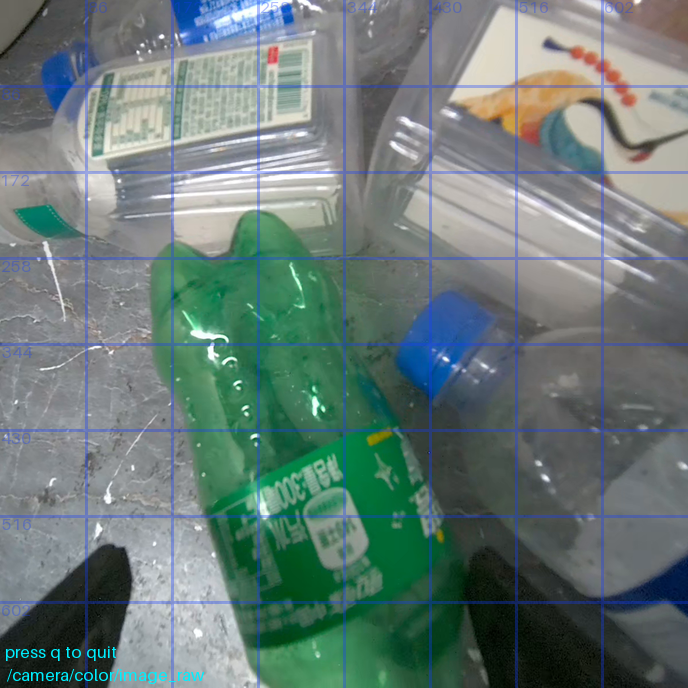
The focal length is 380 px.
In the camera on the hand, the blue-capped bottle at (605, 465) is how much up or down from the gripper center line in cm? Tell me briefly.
Roughly 3.0 centimetres up.
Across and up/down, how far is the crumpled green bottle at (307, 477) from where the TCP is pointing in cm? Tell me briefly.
Move the gripper 0.3 centimetres right and 2.6 centimetres up.
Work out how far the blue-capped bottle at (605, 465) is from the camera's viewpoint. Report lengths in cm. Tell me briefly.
The blue-capped bottle at (605, 465) sits about 8.1 centimetres away.
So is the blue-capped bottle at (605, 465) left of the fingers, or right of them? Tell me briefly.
Right.
